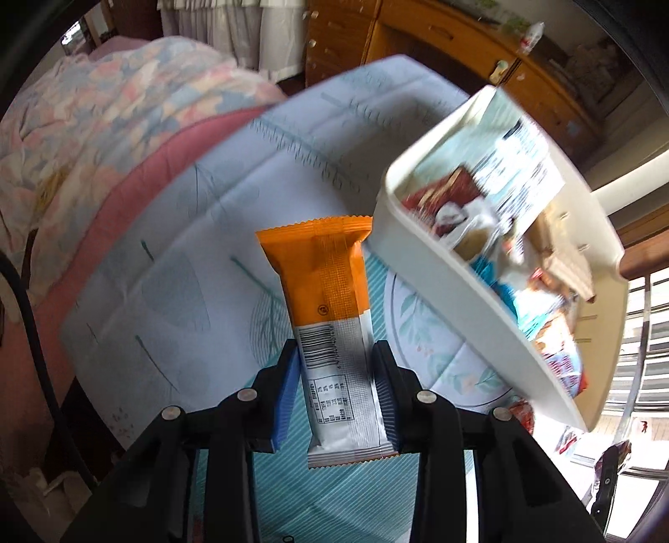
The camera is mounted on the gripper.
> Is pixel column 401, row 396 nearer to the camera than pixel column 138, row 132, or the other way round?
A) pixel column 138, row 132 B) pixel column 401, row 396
B
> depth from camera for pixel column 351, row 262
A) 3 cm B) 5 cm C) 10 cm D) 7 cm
C
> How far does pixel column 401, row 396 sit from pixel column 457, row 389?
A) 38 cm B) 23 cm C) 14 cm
C
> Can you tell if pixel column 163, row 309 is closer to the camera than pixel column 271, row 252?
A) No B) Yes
A
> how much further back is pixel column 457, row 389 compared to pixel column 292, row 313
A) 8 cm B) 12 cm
A
